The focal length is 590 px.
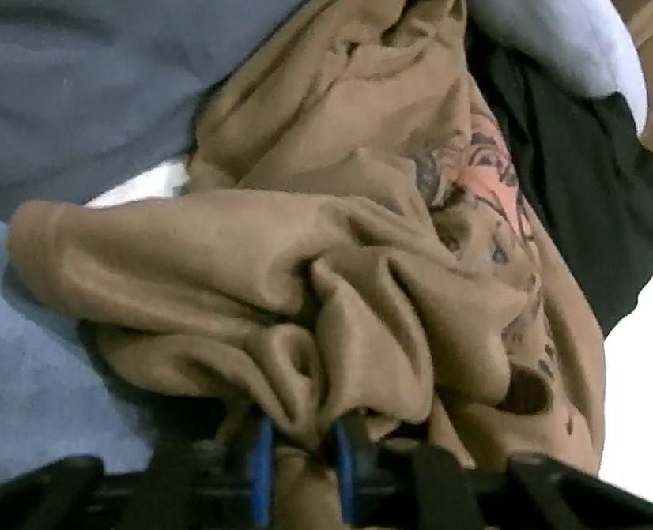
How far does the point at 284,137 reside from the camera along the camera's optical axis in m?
0.265

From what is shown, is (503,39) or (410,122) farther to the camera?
(503,39)

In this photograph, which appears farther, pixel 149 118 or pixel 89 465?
pixel 149 118

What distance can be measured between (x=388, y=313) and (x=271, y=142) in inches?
5.64

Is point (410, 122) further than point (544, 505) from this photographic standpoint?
Yes

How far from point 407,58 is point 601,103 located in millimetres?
162

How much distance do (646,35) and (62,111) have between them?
1.823ft

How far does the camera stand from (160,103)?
0.943 feet

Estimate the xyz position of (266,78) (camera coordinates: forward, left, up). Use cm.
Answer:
(28.8, 3.0, 9.5)

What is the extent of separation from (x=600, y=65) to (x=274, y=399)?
1.097 feet

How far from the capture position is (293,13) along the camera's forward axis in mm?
300

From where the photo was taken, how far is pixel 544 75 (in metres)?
0.368

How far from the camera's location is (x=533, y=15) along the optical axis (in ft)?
1.122

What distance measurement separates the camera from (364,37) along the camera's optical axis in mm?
292

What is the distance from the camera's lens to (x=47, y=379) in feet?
0.494

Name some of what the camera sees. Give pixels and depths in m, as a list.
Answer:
- printed graphic (488, 176): 0.260 m
- folded black garment (580, 174): 0.345 m

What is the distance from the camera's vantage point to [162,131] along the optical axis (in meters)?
0.300

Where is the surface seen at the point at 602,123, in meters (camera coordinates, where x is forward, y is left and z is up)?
(0.360, -0.187, 0.097)
